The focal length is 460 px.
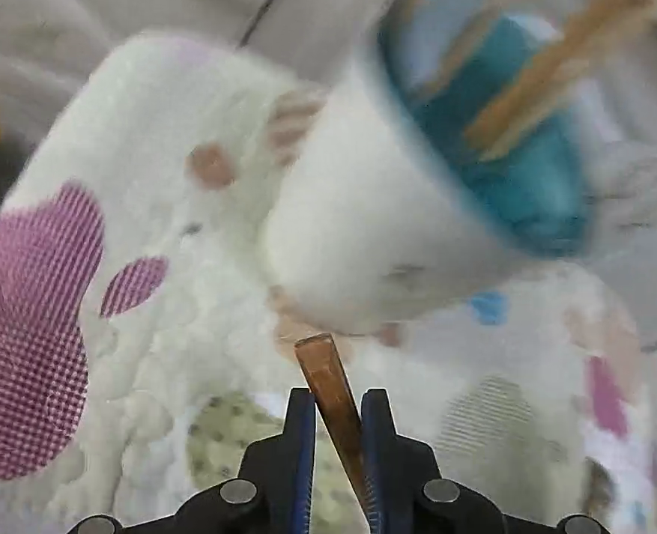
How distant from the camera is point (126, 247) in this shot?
0.597ft

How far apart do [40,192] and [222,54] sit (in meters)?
0.15

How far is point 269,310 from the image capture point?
0.683ft

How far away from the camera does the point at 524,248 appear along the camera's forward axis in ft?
0.45

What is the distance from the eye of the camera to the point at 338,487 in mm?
186

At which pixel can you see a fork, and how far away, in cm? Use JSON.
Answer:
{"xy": [330, 381], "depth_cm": 11.2}

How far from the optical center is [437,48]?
0.17 m

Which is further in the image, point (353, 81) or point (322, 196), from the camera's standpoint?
point (322, 196)

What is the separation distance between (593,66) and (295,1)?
0.26 m

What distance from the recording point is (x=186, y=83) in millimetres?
241

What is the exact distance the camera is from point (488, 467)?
23.9cm

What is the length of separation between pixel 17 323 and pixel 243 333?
0.314 ft

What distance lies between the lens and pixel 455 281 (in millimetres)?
158

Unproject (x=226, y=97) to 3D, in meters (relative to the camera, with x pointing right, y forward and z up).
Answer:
(-0.059, 0.252, 0.099)

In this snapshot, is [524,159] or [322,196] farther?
[524,159]

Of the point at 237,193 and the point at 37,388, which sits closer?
the point at 37,388

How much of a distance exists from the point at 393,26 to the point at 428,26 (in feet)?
0.11

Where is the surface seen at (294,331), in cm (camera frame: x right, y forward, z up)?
(-1.6, 21.1, -2.9)
